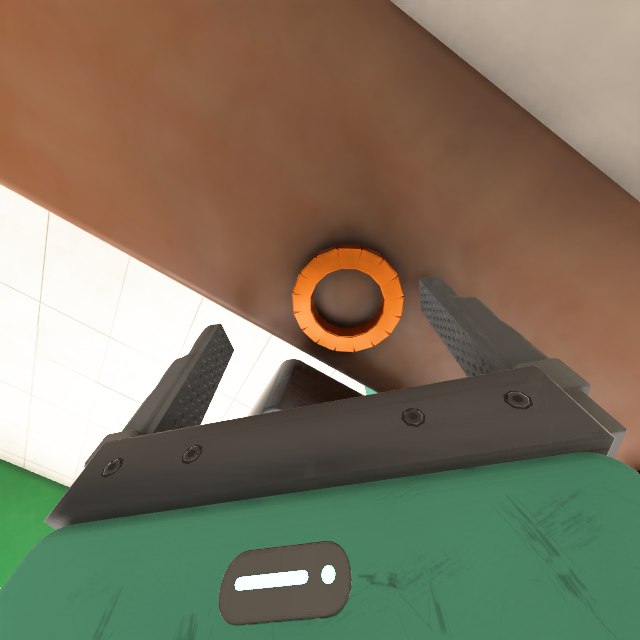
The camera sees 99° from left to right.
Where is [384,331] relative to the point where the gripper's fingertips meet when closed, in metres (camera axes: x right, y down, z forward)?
(0.038, 0.009, 0.006)

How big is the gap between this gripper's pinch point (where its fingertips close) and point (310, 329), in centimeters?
1.4

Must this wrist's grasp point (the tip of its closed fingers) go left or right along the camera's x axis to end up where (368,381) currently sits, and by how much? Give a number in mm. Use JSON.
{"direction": "right", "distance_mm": 34}

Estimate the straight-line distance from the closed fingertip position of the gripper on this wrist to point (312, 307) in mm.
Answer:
11

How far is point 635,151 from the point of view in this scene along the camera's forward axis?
0.339 ft

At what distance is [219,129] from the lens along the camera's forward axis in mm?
134

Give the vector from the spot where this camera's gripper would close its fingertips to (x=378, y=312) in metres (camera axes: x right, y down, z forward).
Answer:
(0.035, -0.003, 0.009)

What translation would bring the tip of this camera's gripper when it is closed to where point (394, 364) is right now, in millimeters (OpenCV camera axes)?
(50, 32, 29)

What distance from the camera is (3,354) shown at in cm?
127.9

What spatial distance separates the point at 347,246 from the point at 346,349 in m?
0.061

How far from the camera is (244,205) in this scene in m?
0.148

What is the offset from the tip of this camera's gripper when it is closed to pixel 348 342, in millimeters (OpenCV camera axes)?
(17, 15, 12)

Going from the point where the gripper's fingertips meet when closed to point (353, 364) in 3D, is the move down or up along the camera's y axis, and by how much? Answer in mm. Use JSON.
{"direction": "down", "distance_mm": 32}

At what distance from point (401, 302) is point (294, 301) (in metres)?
0.060

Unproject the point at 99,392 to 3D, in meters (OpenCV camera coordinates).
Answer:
(-1.079, 0.355, 1.324)

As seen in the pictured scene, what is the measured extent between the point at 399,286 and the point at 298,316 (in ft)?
0.196

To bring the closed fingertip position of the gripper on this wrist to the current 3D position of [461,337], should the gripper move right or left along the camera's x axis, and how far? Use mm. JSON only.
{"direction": "right", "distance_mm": 52}

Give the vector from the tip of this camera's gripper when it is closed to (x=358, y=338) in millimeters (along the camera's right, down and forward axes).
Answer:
(23, 13, 10)

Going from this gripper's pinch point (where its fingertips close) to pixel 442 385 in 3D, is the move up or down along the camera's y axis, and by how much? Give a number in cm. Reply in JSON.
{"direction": "down", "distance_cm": 1.7}

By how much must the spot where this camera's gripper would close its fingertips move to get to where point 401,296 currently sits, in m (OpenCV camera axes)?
(0.045, -0.011, -0.004)
